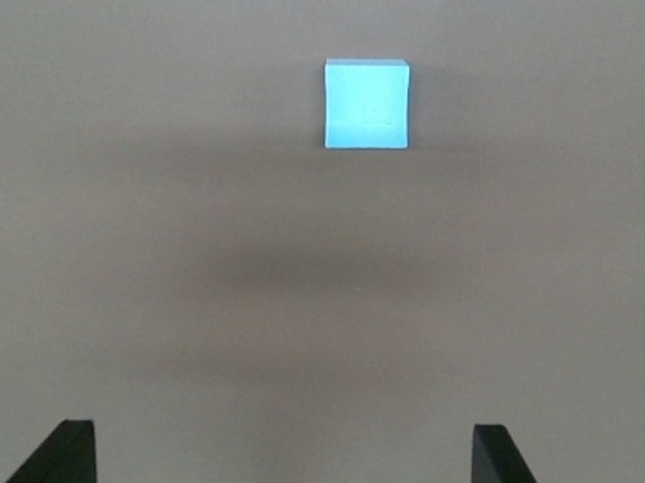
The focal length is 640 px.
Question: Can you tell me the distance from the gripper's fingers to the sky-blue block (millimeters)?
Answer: 338mm

